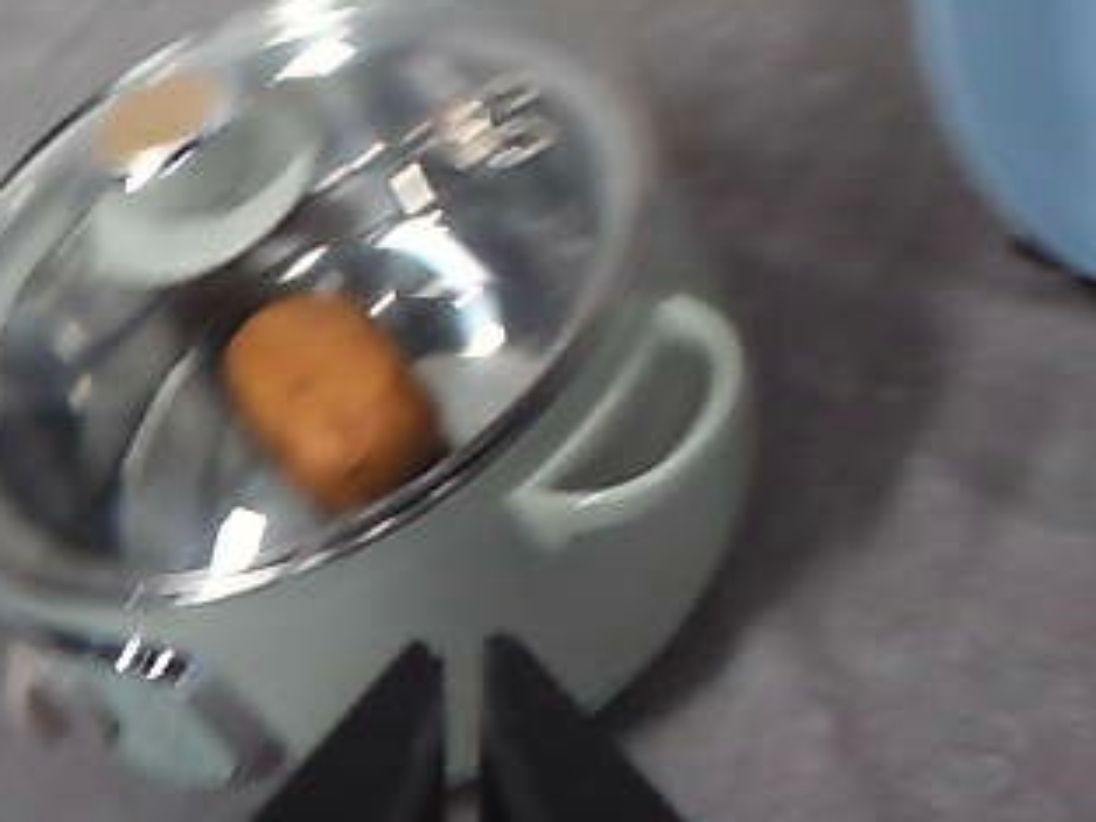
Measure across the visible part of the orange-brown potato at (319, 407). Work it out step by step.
Actual span ≈ 5.1 cm
Edge pixels: (266, 450), (395, 347)
Apparent span = √((395 − 266)² + (450 − 347)²) = 165 px
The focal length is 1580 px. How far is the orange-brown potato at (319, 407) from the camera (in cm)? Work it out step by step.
Depth = focal length × actual span / apparent span = 1580 × 5.1 / 165 = 48.8 cm
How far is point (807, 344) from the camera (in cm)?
54.5
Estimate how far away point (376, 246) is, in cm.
55.2
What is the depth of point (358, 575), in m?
0.385
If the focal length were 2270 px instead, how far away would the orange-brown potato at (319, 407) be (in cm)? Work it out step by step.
Depth = focal length × actual span / apparent span = 2270 × 5.1 / 165 = 70.2 cm
